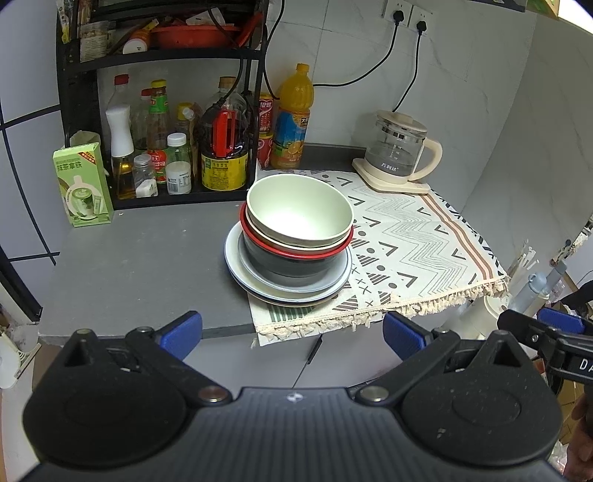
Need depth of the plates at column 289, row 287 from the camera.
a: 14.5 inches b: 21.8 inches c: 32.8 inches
a
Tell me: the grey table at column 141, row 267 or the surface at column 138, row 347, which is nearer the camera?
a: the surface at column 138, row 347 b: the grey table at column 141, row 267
a
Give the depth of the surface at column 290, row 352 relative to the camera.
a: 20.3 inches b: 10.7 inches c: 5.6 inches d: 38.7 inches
a
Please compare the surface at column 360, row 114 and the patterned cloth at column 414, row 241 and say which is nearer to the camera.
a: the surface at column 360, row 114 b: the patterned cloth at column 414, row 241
b
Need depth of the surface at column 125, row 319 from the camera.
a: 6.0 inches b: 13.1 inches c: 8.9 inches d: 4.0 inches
b
